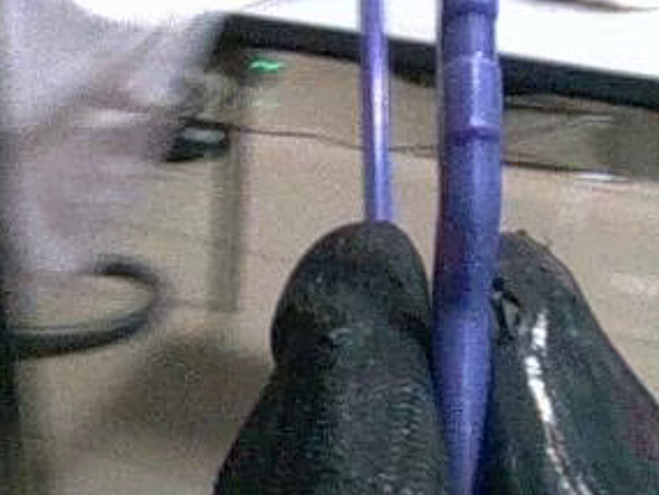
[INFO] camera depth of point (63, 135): 63.6 centimetres
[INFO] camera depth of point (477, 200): 7.7 centimetres
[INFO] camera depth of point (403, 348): 7.0 centimetres
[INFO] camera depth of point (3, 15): 61.5 centimetres
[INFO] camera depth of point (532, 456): 6.4 centimetres
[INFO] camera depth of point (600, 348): 7.2 centimetres
